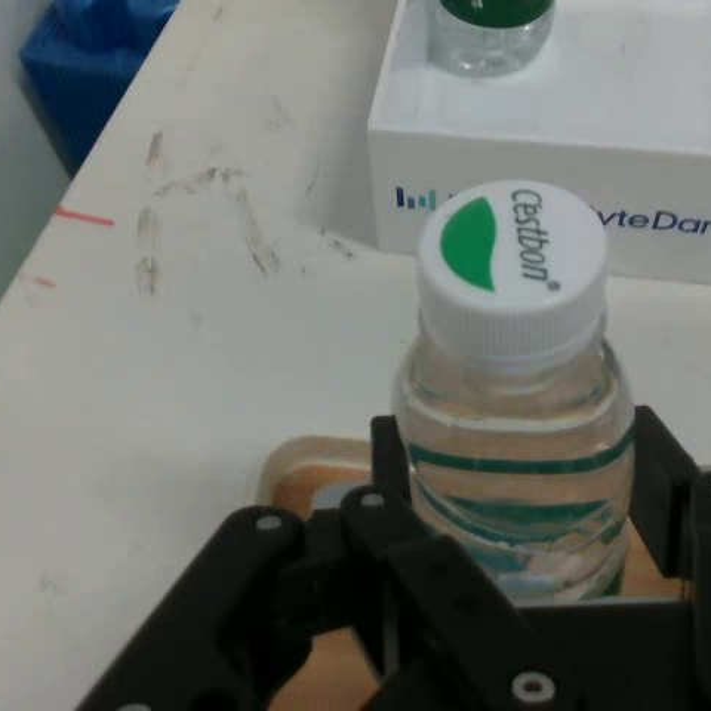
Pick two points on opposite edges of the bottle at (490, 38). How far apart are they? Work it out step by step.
Real size ≈ 5.8 cm
Edges: (430, 38), (545, 38)
Apparent size = 545 − 430 = 115 px
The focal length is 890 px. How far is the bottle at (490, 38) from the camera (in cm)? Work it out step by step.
Depth = focal length × real size / apparent size = 890 × 5.8 / 115 = 44.9 cm
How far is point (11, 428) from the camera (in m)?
0.379
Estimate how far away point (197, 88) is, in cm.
48.6
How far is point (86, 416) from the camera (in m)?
0.380
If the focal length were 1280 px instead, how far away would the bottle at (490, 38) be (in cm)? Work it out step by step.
Depth = focal length × real size / apparent size = 1280 × 5.8 / 115 = 64.6 cm
